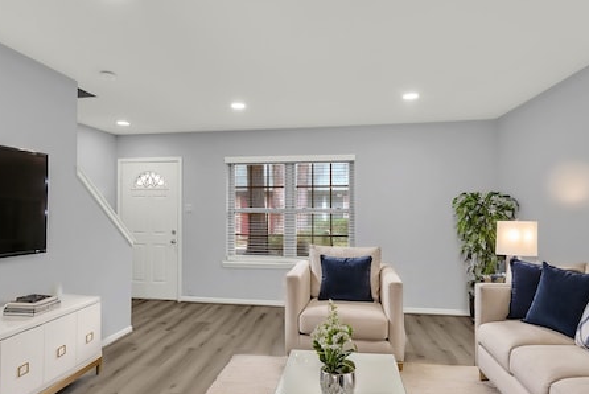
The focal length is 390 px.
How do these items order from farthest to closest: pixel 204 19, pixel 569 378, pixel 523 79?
pixel 523 79 > pixel 204 19 > pixel 569 378

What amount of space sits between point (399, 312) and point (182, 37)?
101 inches

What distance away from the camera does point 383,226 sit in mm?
5132

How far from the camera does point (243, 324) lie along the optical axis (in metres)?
4.41

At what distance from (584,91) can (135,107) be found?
4183 mm

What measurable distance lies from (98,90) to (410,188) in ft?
12.2

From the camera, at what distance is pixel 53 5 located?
225 cm

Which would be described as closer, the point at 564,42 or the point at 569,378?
the point at 569,378

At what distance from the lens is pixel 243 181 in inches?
219

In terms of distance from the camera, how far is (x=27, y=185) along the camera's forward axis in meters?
2.79

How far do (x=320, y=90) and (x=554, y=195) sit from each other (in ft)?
7.74

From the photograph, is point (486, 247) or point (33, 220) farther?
point (486, 247)

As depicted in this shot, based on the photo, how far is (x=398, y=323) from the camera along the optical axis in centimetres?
311

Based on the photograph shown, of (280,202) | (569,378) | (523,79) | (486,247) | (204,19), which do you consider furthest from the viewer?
(280,202)

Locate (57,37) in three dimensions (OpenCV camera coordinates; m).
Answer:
(-1.58, -1.05, 2.64)

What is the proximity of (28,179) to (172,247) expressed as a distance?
2.90 meters

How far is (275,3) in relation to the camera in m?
2.27

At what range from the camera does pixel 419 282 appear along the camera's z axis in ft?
16.5

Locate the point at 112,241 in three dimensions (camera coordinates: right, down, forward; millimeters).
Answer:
(-1799, 442, 3795)

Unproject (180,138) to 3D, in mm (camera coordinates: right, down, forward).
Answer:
(-1638, -825, 5629)

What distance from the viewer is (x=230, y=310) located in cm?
507

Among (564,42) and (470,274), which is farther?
(470,274)

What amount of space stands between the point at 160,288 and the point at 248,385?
10.5ft
